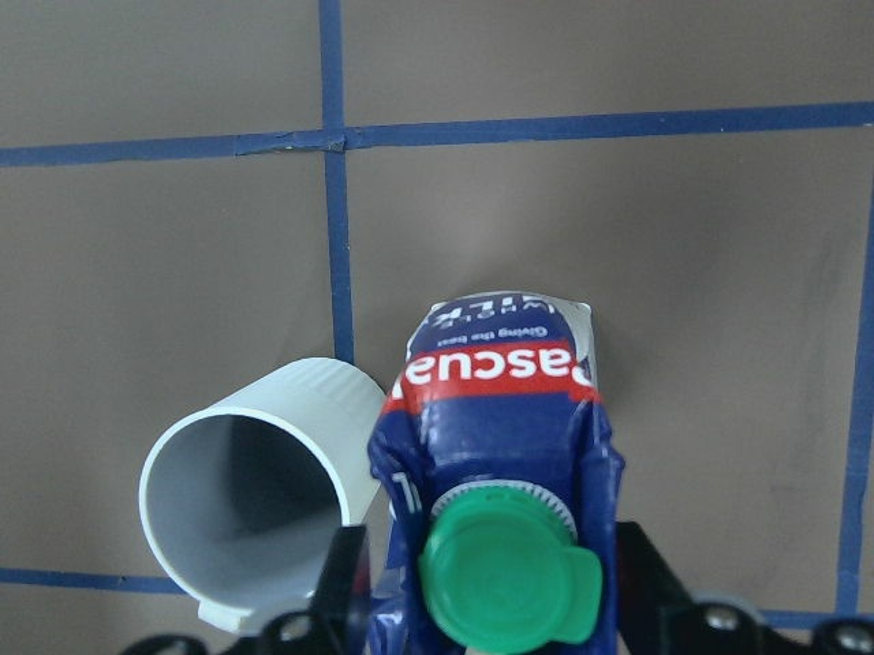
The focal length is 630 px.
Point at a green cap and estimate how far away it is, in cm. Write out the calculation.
Position in the image: (511, 587)
Opposite edges: (422, 583), (594, 554)
Size in the image = sqrt((594 - 422)^2 + (583 - 554)^2) = 174 px
Physical size ≈ 3.4 cm
Distance from the camera = focal length * physical size / size in the image = 630 * 3.4 / 174 = 12.3 cm
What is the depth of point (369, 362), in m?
0.314
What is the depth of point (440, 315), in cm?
17.1
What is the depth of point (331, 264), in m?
0.308
